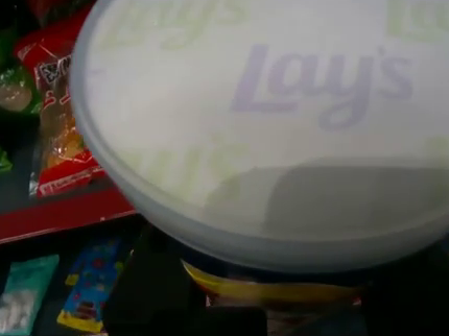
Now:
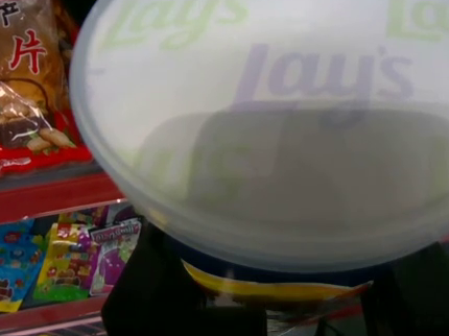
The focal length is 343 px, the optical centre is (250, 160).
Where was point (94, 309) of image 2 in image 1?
hidden
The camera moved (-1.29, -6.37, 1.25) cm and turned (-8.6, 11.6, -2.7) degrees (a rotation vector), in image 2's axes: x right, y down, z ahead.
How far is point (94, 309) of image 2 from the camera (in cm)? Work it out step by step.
Same point in image 1: hidden, so can't triangulate
Estimated depth ~ 67.1 cm
